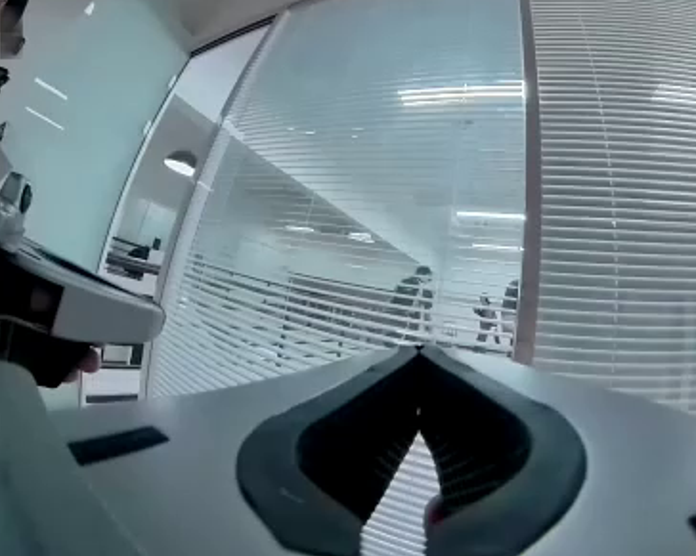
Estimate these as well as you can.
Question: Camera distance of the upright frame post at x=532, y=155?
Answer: About 44.3 cm.

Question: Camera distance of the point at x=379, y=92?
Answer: About 66.6 cm.

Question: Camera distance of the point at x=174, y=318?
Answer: About 91.8 cm.

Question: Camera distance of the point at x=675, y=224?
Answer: About 29.9 cm.

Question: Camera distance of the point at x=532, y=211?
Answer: About 43.6 cm.

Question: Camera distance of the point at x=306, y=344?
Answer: About 65.3 cm.

